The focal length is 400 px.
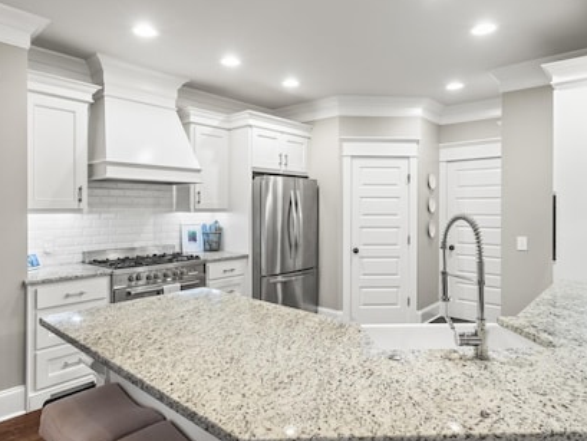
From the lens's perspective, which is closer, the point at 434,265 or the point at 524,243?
the point at 524,243

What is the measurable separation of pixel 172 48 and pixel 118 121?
80 cm

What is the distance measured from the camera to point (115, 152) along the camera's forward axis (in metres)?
3.24

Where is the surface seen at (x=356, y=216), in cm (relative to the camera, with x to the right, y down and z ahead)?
(74, -6, 471)

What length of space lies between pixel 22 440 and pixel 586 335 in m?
2.99

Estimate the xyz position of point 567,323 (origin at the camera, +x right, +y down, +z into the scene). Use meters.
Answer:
(1.13, 0.42, 1.68)

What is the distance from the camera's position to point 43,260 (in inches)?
129

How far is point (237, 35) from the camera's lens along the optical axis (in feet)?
9.25

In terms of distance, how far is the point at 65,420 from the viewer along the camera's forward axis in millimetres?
1453

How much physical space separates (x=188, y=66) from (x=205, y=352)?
113 inches

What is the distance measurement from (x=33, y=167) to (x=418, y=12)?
9.39 feet

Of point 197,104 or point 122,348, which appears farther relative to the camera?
point 197,104

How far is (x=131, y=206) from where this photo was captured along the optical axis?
12.6 ft

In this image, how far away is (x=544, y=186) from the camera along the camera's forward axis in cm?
340

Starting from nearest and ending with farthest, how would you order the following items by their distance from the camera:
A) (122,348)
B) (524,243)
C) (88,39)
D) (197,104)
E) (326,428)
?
(326,428), (122,348), (88,39), (524,243), (197,104)

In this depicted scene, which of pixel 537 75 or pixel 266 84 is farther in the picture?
pixel 266 84

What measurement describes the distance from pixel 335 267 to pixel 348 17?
9.38 ft

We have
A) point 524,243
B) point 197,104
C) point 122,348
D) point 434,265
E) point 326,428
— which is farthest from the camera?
point 434,265

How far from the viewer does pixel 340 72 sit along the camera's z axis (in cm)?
365

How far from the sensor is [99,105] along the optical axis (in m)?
3.31

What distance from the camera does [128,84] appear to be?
3409 mm

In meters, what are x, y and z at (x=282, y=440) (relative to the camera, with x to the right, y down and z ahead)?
(-0.02, 0.43, 0.81)

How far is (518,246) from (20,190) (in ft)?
12.9
